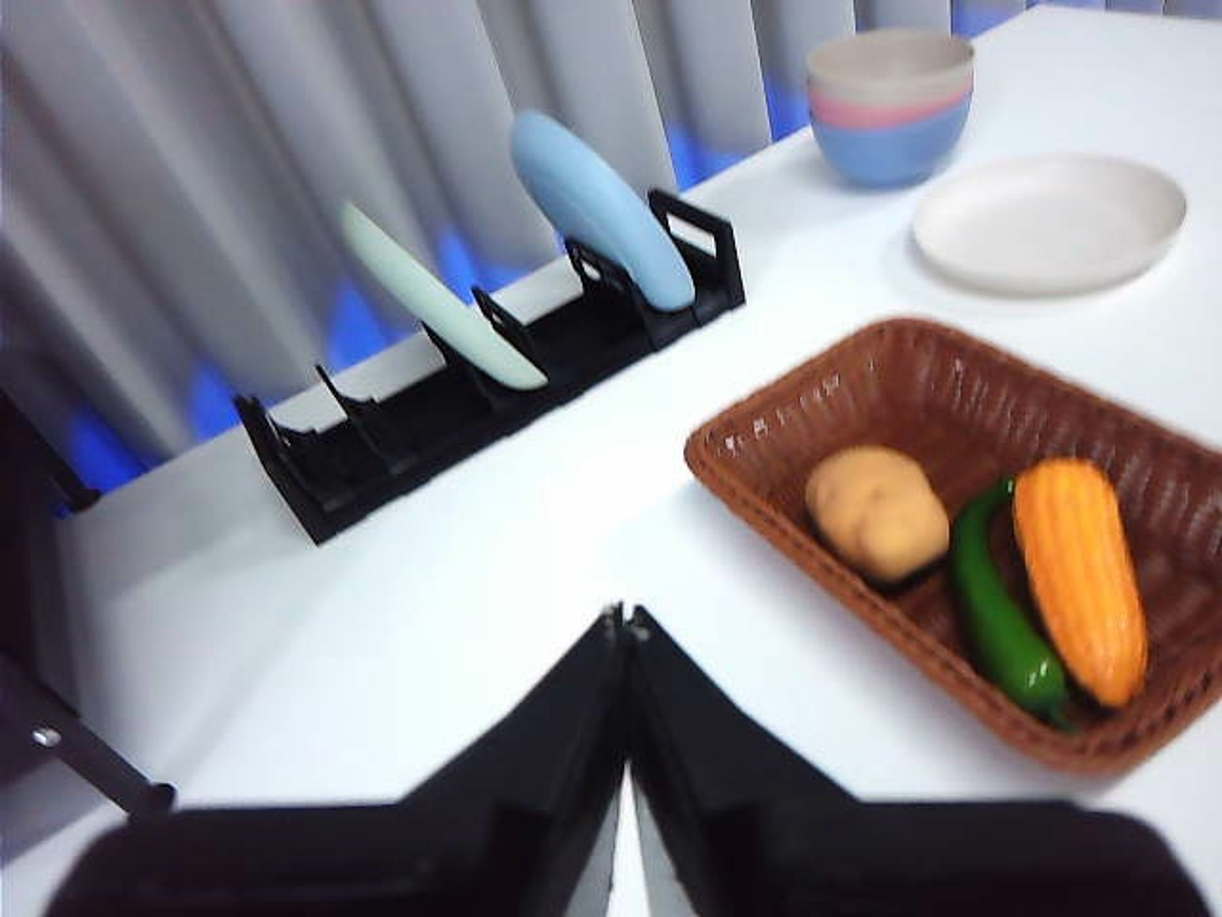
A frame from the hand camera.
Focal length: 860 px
Placing cropped thumbnails of the orange corn and the tan potato side by side in their original left-to-right order, which would be at the left end, the orange corn or the tan potato?
a: the orange corn
b: the tan potato
b
If the tan potato is tapped gently on its right side as the camera sees it, so it shifts a bit, are the orange corn and the tan potato closer together or further apart afterwards?
a: closer together
b: further apart
b
If I flick the green cucumber sideways toward whichever left-or-right border of the image is farthest, does it go right or left?
a: left
b: right
a
